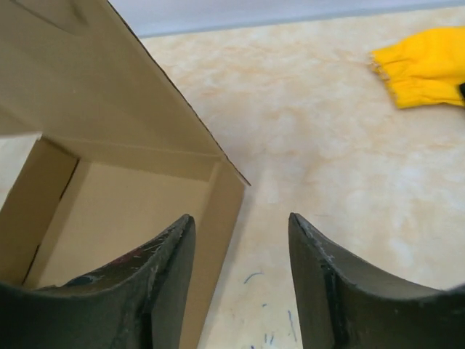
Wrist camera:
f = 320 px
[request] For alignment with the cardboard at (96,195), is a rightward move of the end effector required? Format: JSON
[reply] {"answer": false}
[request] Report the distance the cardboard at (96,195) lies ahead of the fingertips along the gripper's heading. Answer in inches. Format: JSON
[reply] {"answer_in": 6.4}
